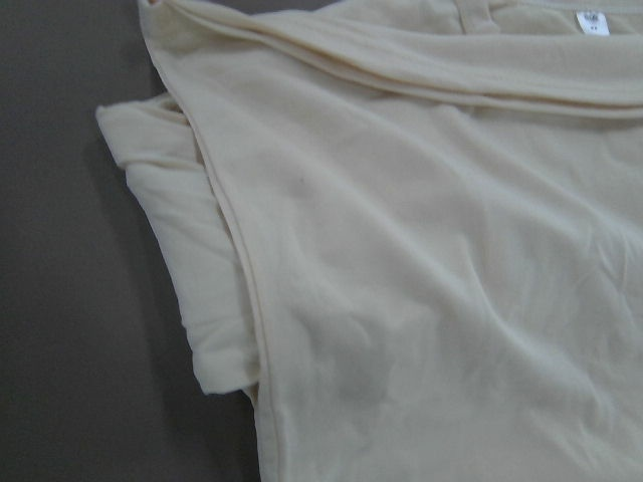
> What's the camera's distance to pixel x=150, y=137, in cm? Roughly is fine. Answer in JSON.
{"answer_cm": 19}
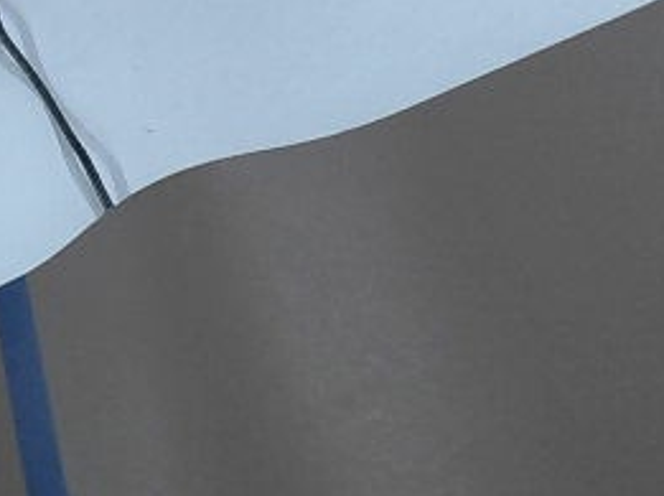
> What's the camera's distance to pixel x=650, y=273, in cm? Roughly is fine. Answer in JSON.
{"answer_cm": 25}
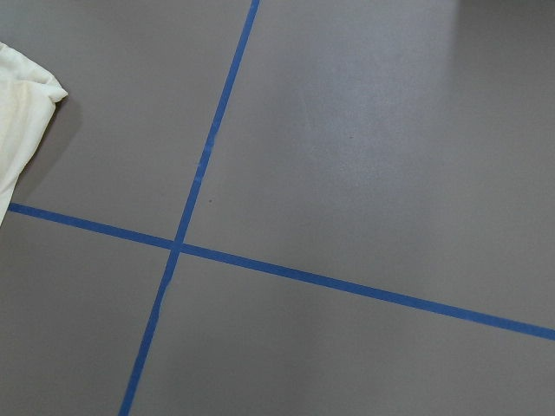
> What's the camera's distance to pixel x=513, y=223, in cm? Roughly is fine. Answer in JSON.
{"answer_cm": 42}
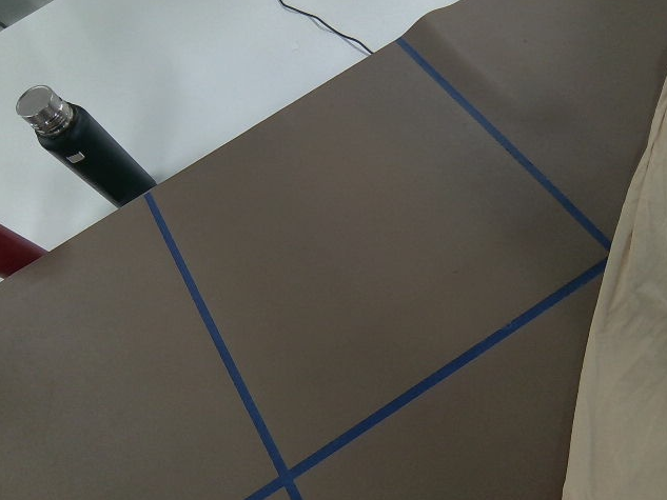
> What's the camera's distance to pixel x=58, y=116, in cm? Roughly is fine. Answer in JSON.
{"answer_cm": 60}
